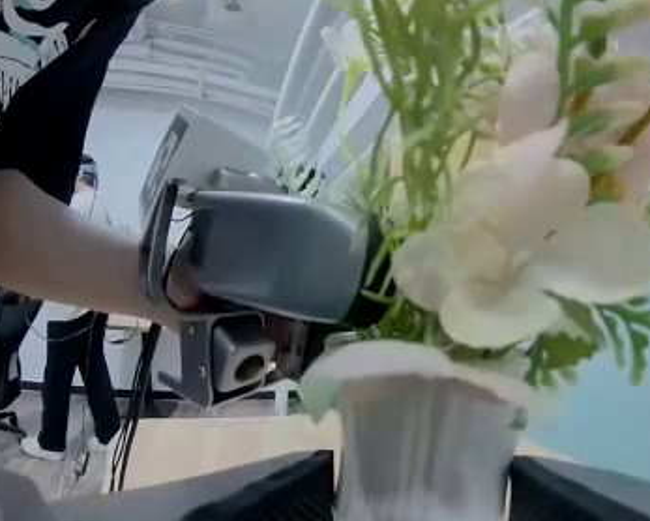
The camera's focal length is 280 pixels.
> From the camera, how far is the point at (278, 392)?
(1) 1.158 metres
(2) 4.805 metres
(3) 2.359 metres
(3)
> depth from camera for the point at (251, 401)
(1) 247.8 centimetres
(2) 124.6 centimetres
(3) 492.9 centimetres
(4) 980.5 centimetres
(1)
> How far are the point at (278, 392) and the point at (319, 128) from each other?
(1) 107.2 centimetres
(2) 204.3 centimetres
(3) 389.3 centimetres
(2)
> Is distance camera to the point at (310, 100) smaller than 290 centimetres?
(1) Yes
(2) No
(1)
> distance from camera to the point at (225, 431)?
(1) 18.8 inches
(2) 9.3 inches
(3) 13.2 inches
(1)
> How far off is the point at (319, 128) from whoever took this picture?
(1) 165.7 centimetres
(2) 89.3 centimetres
(1)
